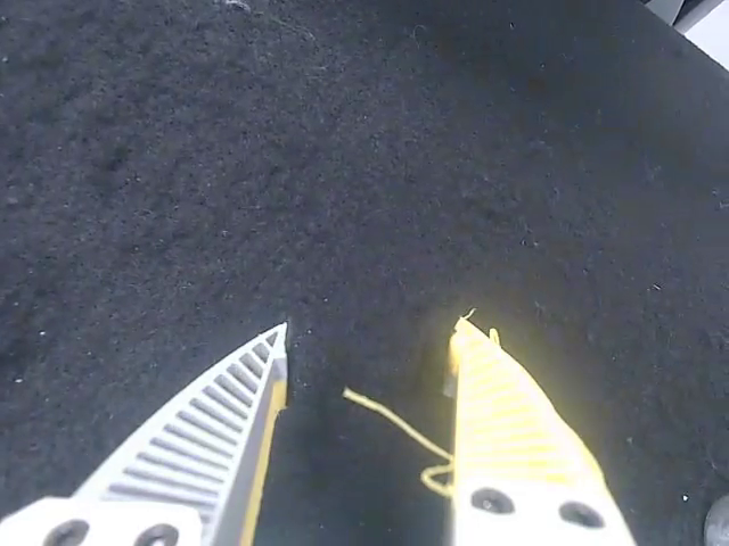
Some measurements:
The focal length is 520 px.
range to point <625, 412> (cm): 21.0
point <47, 164> depth (from camera) (cm): 17.0
point <93, 100> to point <492, 211> straight line (cm): 16.1
relative depth point <670, 327> wrt point <173, 65> (cm): 3.6
point <93, 100>/point <492, 211> farther from lens: point <492, 211>
measured depth of point <147, 223> (cm): 17.3
